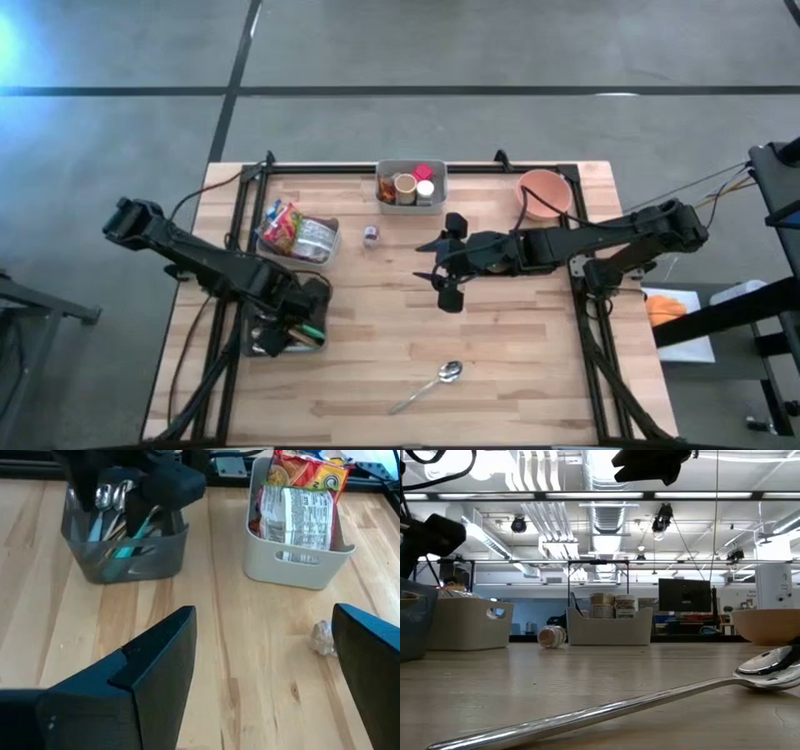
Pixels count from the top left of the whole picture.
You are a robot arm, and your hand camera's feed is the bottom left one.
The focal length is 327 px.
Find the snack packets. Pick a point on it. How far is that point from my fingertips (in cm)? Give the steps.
Where the fingertips would meet: pixel (272, 622), depth: about 10.9 cm
Snack packets: pixel (298, 503), depth: about 42.7 cm
Forward = object depth - fingertip depth = 42.7 - 10.9 = 31.8 cm
Right of the fingertips: about 6.5 cm
Down from the fingertips: about -10.2 cm
Total distance = sqrt(forward^2 + right^2 + down^2) = sqrt(31.8^2 + 6.5^2 + (-10.2)^2) = 34.0 cm
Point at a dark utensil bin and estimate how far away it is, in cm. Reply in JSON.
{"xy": [152, 553], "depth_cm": 38.1}
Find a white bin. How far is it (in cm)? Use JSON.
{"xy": [298, 560], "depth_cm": 40.5}
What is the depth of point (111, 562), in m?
0.378
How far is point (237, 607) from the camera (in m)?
0.413
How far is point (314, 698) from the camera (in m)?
0.349
